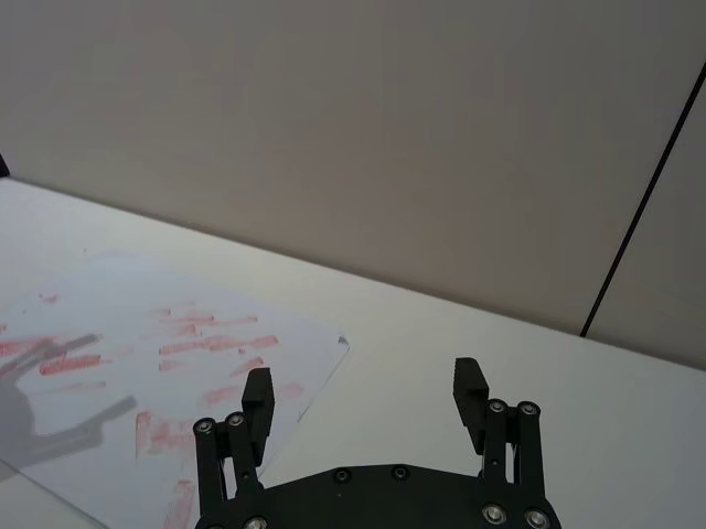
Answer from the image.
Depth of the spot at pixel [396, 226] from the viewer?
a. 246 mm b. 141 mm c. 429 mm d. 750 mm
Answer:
c.
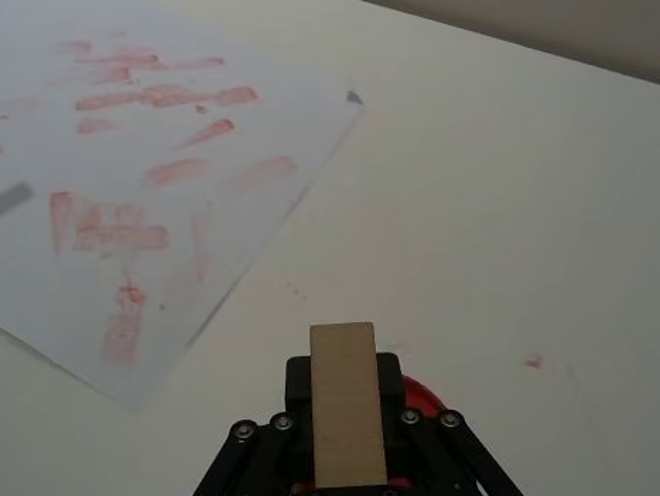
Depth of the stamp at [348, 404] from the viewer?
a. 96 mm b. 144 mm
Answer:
b.
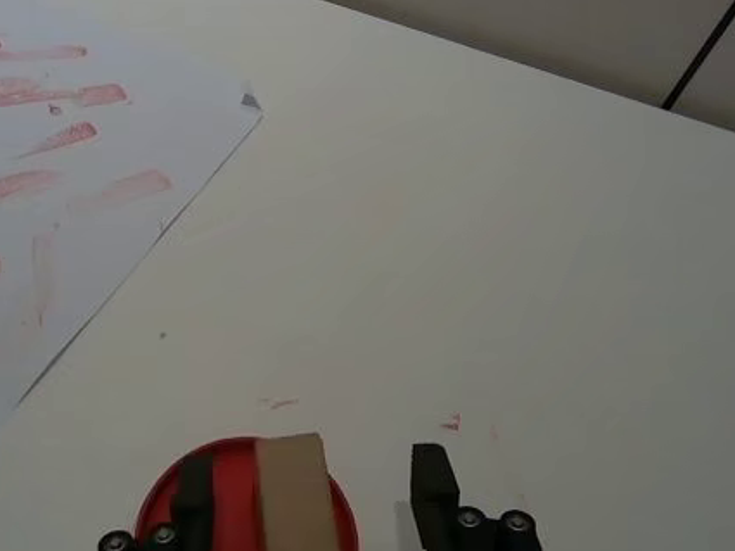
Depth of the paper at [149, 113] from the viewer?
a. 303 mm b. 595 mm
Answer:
a.
